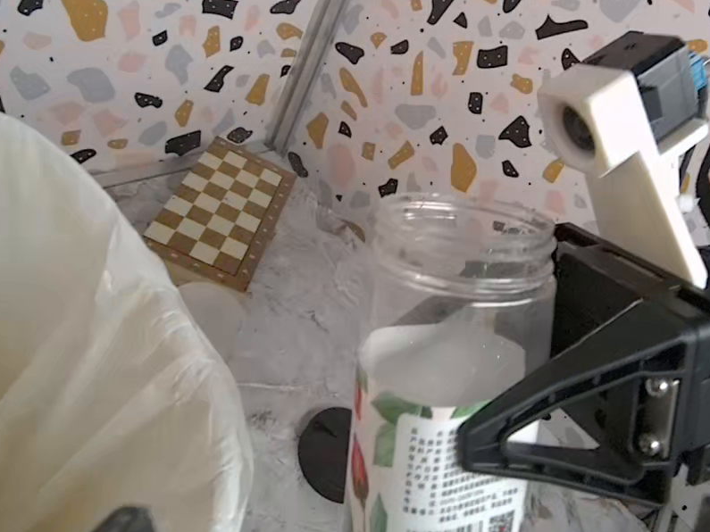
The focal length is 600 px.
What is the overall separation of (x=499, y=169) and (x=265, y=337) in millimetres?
348

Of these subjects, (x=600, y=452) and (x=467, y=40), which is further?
(x=467, y=40)

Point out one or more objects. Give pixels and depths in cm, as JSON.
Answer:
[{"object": "chessboard", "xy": [221, 215], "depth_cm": 72.5}, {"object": "labelled jar", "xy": [441, 303], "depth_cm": 20.2}]

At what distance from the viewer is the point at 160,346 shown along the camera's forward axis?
10.15 inches

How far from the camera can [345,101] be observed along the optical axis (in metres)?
0.86

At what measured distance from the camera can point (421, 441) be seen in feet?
0.62

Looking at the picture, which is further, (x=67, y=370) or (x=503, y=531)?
(x=67, y=370)

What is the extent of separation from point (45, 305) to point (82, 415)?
0.05 meters

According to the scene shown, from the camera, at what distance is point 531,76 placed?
0.70m

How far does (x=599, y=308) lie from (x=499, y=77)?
563 millimetres

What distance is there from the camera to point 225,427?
9.19 inches

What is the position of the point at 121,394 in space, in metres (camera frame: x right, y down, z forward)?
(-0.094, 0.048, 0.271)

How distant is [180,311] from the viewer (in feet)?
0.86

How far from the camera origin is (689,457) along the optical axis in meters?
0.21

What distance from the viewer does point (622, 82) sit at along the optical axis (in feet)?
0.59

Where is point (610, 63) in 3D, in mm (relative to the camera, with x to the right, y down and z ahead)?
(86, -63, 188)

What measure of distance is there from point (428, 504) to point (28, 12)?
1.879 ft

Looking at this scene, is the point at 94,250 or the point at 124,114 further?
the point at 124,114
